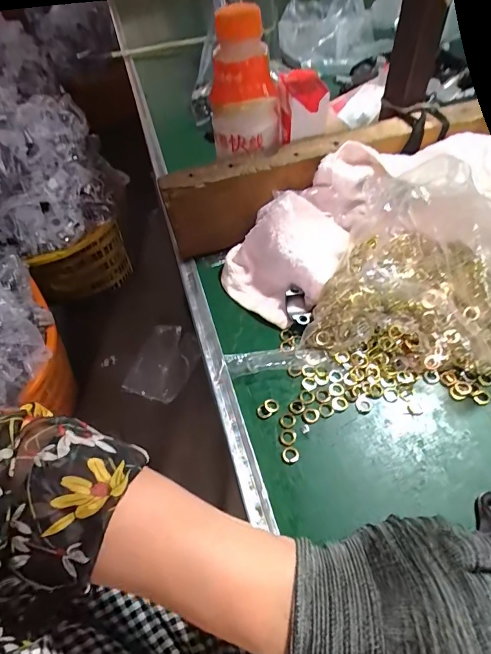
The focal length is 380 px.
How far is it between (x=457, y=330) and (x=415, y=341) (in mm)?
36

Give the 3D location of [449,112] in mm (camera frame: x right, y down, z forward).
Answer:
(207, -218, 391)

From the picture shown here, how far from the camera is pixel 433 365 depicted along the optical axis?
325 mm

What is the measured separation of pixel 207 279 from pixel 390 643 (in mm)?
325

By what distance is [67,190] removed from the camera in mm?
1187

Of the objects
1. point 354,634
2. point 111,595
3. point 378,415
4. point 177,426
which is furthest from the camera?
point 177,426

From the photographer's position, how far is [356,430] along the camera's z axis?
12.07 inches

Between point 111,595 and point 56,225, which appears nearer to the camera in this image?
point 111,595

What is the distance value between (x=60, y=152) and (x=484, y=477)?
4.263 feet

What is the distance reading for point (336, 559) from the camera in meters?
0.22

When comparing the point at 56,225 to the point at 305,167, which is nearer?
the point at 305,167

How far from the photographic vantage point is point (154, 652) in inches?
13.02

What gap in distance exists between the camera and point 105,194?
124.8 cm

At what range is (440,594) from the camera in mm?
190

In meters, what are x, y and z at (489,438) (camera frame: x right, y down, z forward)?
(0.188, 0.086, 0.297)

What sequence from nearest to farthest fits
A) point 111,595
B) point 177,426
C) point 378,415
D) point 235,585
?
point 235,585 < point 378,415 < point 111,595 < point 177,426

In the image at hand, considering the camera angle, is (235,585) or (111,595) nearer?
(235,585)

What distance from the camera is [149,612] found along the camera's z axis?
346 mm

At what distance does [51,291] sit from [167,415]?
2.193 feet

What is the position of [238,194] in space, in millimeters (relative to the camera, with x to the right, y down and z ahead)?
(-7, -127, 369)

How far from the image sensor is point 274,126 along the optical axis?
1.261 feet

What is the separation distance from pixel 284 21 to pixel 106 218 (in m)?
0.77
